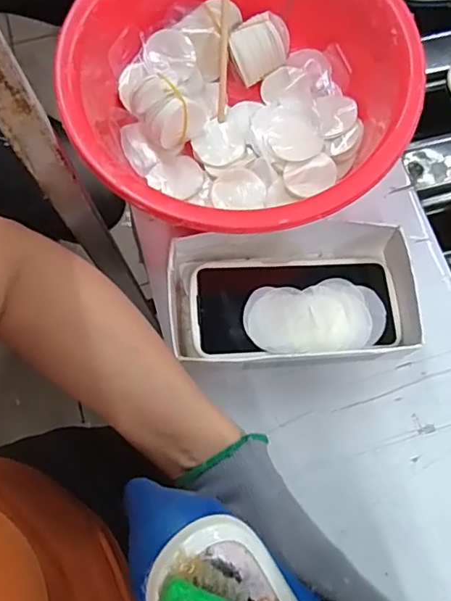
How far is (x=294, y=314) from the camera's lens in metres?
0.438

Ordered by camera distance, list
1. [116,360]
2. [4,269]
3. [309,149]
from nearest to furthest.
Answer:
[4,269] → [116,360] → [309,149]

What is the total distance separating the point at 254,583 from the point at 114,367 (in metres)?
0.146

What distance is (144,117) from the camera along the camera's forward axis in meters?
0.473

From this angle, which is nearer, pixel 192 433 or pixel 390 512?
pixel 192 433

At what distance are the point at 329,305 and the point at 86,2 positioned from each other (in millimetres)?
314

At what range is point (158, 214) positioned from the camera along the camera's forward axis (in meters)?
0.388

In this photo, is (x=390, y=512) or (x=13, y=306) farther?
(x=390, y=512)

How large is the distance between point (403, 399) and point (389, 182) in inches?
7.80

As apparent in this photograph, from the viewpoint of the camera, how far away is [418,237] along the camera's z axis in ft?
1.595

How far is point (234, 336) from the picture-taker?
434 millimetres

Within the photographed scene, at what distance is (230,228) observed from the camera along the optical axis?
15.22 inches

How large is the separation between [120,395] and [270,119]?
302mm

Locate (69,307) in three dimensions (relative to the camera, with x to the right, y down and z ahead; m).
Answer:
(-0.093, 0.003, 0.336)

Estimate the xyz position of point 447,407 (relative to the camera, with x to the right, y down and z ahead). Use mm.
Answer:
(180, 85, 444)

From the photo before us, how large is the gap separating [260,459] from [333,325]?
149mm

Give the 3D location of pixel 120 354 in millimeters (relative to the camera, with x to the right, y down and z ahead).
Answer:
(-62, 31, 334)

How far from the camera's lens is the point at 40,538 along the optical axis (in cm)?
37.0

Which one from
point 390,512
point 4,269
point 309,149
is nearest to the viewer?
point 4,269

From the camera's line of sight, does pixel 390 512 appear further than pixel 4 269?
Yes

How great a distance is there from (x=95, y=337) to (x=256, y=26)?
0.326 meters

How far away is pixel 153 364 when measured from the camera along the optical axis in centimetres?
33.6

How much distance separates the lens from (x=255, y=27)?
1.584 ft
